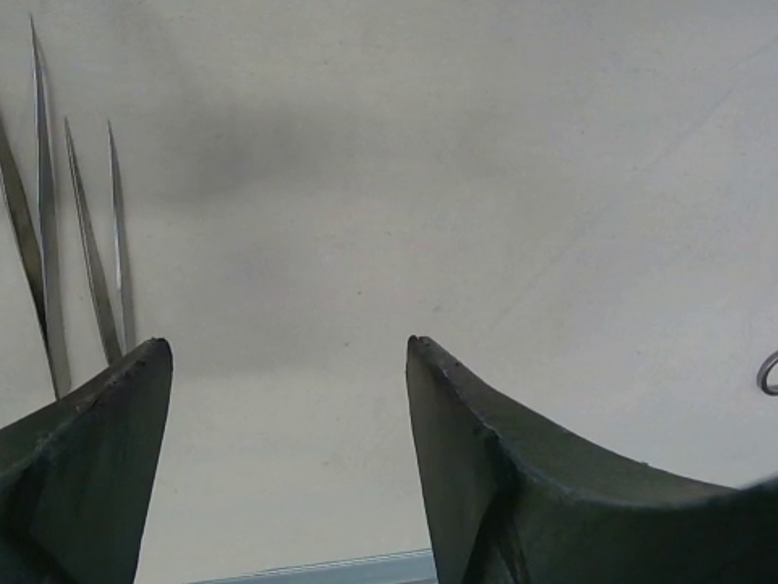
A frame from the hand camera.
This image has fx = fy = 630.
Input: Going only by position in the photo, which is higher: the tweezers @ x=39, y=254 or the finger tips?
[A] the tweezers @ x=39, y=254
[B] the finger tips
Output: A
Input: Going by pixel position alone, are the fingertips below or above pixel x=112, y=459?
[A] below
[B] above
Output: B
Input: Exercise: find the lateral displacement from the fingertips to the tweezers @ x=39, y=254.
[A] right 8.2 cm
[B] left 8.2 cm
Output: B
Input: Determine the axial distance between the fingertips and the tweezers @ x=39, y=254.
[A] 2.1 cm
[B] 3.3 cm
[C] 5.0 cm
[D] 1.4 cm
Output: C
